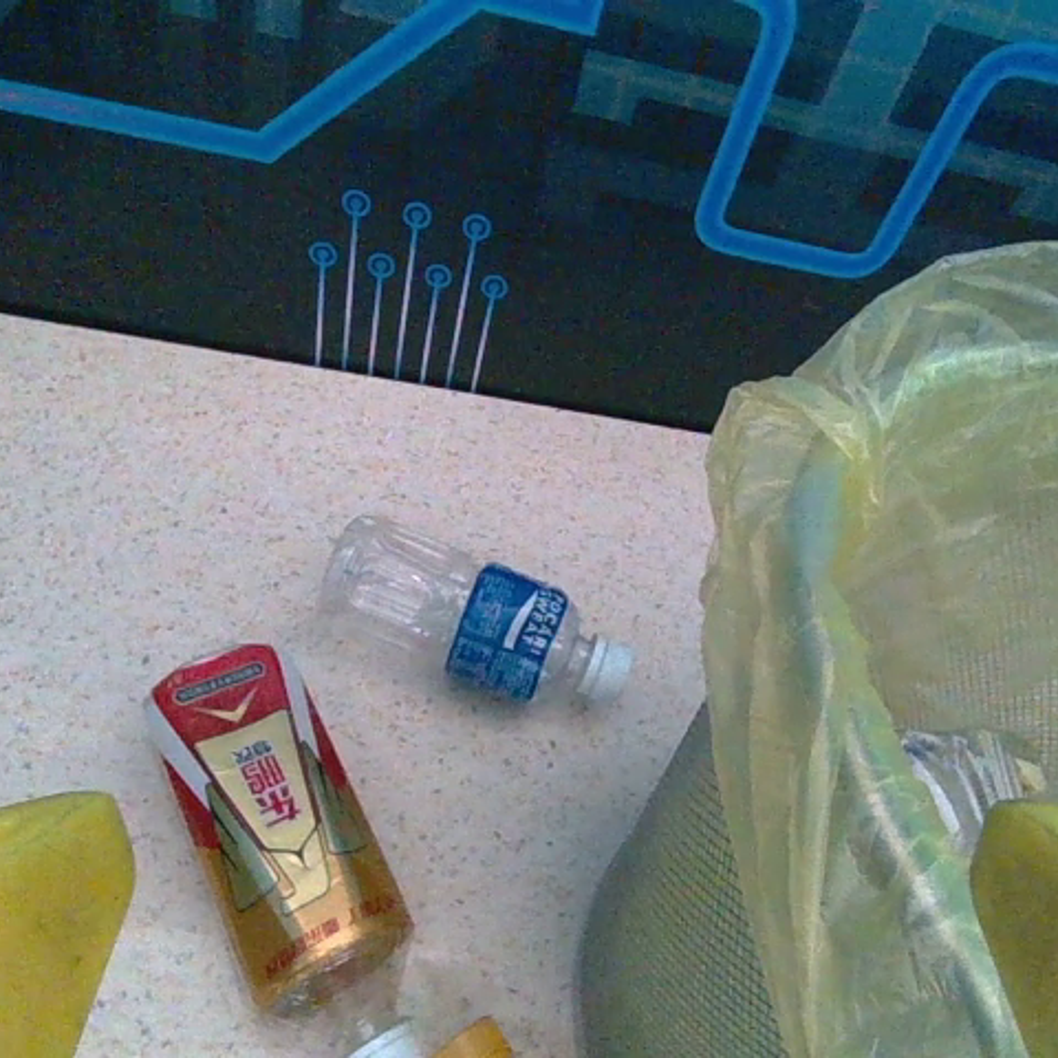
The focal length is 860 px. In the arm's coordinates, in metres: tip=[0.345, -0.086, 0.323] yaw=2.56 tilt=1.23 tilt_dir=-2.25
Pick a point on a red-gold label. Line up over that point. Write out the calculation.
Red-gold label: pixel (285, 843)
Where the gripper would land: below the picture
Offset right in the picture ~ -0.041 m
Offset up in the picture ~ 0.094 m
Picture right, in the arm's axes = (cos(yaw), sin(yaw)) = (cos(2.56), sin(2.56)) = (-0.836, 0.549)
Picture up, in the arm's axes = (-sin(yaw), cos(yaw)) = (-0.549, -0.836)
Move = offset right * picture right + offset up * picture up = -0.041 * (-0.836, 0.549) + 0.094 * (-0.549, -0.836) = (-0.017, -0.101) m
Goal = tip + move = (0.345, -0.086) + (-0.017, -0.101) = (0.328, -0.187) m
Length of the move = sqrt((-0.017)**2 + (-0.101)**2) = 0.102 m
Lined up to begin with (within 0.02 m)? 0.102 >= 0.02, so no
